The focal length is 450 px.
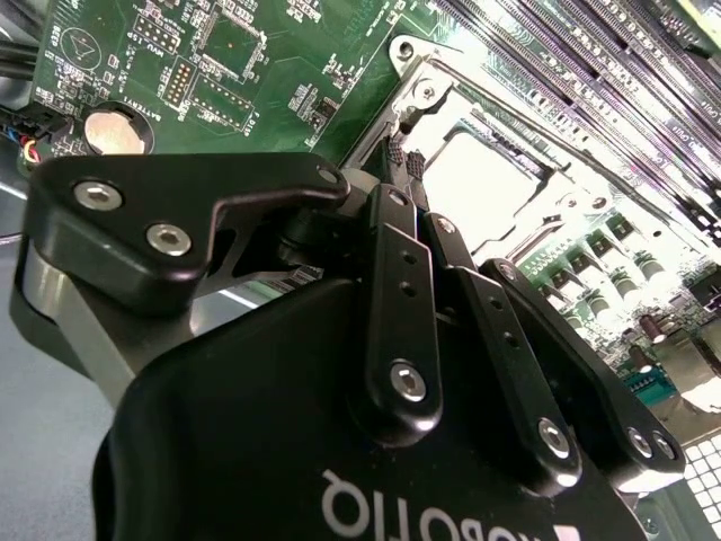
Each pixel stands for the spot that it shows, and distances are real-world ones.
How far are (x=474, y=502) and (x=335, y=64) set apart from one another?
0.127 m

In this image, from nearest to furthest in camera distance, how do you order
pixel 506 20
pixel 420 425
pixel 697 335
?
pixel 420 425 → pixel 506 20 → pixel 697 335

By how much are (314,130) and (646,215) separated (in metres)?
0.132

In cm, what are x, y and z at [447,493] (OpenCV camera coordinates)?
(1.3, 3.3, 6.6)

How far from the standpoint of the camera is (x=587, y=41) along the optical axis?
0.133 metres

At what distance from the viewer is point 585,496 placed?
0.259 ft

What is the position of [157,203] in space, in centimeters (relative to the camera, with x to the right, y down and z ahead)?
(-3.6, -1.2, 7.9)

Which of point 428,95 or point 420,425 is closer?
point 420,425

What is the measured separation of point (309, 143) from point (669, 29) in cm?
11.6

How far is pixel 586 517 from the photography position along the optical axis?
7.5cm

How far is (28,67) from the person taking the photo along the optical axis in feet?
0.507

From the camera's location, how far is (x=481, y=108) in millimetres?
146

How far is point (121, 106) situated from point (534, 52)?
136 mm

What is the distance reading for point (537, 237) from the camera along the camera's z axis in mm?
176

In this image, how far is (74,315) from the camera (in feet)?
0.244

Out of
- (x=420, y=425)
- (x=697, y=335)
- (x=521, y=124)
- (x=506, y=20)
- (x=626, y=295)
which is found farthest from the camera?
(x=697, y=335)

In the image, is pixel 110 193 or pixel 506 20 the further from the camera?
pixel 506 20

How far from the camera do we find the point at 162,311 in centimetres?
7.6

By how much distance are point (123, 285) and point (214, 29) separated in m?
0.100

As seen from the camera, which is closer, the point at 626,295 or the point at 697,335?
the point at 626,295

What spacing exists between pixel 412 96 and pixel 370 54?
19 millimetres

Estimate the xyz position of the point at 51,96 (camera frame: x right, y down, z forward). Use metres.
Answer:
(-0.105, -0.059, 0.150)

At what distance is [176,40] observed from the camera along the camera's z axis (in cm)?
13.8
